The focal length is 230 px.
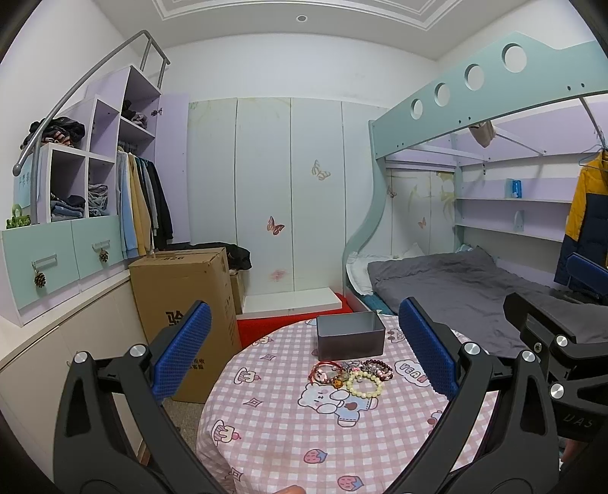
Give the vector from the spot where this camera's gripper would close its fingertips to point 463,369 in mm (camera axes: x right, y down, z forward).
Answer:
(54, 11, -74)

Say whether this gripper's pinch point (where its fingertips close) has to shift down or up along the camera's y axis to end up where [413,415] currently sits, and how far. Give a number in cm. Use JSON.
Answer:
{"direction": "down", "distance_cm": 25.1}

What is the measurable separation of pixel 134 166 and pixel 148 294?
0.702 meters

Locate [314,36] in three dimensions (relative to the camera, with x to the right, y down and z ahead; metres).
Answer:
(0.078, -1.739, 1.527)

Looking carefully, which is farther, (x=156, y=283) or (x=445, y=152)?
(x=445, y=152)

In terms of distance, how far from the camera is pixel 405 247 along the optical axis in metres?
1.823

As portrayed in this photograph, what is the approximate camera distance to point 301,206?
1.662m

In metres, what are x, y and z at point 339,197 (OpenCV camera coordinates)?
(0.244, -0.272, 1.696)

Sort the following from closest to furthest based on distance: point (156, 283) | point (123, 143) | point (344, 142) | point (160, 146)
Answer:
point (156, 283) → point (123, 143) → point (160, 146) → point (344, 142)

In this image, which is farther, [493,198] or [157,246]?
[493,198]

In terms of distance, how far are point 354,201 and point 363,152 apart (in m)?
0.393

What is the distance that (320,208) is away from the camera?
1.685 meters

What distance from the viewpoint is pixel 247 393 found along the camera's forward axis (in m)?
0.343

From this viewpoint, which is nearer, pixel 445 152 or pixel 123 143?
pixel 123 143

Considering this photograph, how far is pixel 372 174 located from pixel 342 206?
0.351 metres

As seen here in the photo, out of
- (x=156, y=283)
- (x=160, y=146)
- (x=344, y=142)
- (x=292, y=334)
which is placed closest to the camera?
(x=292, y=334)

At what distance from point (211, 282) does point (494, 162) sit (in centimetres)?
211.7

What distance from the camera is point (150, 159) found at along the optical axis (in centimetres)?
133.9

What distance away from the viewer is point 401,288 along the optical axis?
49.78 inches

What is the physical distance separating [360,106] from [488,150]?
3.723 ft

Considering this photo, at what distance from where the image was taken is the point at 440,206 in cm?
184.1

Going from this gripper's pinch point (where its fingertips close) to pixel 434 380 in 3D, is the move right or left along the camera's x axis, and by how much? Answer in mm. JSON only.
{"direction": "right", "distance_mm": 49}

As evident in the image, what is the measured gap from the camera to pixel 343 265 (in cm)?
175.2

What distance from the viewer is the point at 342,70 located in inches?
63.32

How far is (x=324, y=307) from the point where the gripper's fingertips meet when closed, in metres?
1.380

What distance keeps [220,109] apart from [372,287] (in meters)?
1.648

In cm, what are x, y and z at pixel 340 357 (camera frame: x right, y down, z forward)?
(7.3, 25.8, 44.3)
